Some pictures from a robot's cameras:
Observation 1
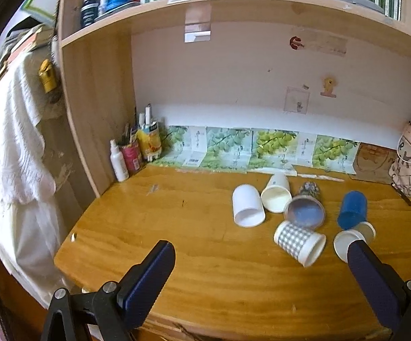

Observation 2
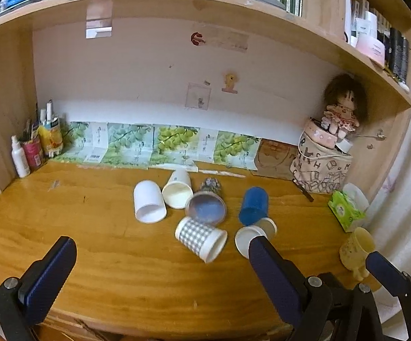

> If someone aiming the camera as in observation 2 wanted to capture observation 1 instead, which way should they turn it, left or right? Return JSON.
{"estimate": "left"}
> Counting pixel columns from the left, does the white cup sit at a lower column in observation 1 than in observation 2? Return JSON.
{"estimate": "no"}
